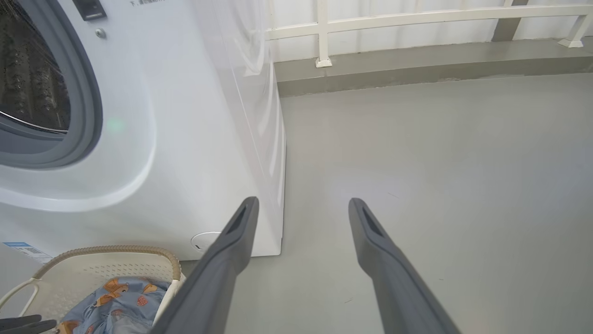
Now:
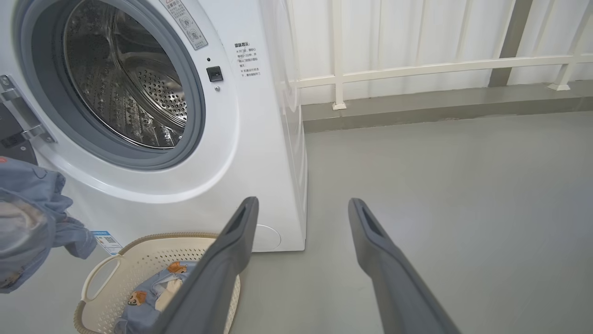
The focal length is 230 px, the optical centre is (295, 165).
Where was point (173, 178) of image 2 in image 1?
[84, 178]
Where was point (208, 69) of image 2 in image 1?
[76, 0]
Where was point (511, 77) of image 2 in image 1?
[518, 30]
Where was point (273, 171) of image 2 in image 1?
[223, 167]
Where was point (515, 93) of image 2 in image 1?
[522, 50]
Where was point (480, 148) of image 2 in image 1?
[485, 114]
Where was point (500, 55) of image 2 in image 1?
[512, 3]
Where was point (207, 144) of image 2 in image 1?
[114, 126]
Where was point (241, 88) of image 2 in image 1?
[138, 29]
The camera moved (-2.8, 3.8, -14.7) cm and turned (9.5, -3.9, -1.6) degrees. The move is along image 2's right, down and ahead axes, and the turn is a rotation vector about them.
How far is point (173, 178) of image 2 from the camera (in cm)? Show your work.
Match in image 1: (84, 178)
Lens distortion: too large to triangulate
Estimated depth ≈ 48.7 cm
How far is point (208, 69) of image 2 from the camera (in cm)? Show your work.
Match in image 1: (76, 0)
Lens distortion: too large to triangulate
Estimated depth ≈ 35.3 cm
